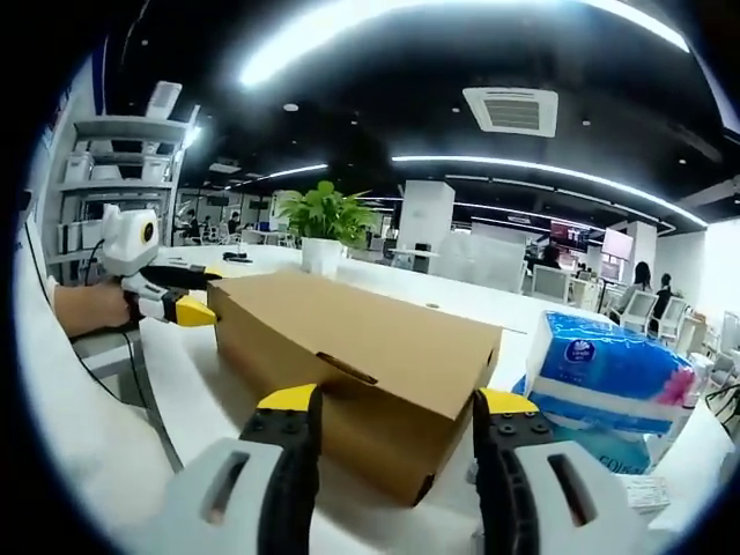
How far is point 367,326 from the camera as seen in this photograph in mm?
171

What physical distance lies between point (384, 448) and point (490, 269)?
46.73 inches

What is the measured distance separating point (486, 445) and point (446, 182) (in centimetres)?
581.2

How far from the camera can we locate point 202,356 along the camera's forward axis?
0.220 m

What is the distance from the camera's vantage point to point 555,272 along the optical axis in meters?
2.022

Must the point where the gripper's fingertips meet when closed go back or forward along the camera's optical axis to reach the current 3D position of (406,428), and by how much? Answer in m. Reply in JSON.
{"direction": "back", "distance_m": 0.030}

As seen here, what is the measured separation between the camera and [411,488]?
0.103 metres

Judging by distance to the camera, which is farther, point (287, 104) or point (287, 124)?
point (287, 124)

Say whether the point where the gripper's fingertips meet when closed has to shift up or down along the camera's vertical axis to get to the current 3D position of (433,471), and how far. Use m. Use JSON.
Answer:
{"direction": "down", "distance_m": 0.040}

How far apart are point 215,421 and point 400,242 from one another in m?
5.432

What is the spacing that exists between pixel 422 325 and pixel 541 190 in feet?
18.431

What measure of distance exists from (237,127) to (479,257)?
13.517ft

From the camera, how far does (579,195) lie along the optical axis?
3.732 m

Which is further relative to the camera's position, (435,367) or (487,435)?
(435,367)

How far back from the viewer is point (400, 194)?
17.662 ft

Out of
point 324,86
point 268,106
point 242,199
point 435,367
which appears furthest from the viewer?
point 242,199

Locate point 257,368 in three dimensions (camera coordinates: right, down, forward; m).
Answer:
(-0.113, 0.073, 0.175)

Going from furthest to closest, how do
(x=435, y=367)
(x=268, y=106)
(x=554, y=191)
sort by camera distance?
(x=554, y=191)
(x=268, y=106)
(x=435, y=367)

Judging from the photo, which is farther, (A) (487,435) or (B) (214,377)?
(B) (214,377)

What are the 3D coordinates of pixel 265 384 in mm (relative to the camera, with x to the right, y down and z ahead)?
(-105, 86, 172)

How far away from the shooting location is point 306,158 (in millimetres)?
4344

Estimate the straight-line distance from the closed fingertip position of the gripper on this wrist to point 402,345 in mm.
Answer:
27

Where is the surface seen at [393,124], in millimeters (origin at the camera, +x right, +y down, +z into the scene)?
(45, -2221, 2891)

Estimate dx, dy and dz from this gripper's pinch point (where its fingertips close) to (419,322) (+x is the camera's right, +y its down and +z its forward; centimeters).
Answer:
(1.2, -2.4, 6.4)

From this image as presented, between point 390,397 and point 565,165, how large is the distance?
425.1cm

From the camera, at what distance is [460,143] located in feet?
10.347

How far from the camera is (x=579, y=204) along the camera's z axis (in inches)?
160.19
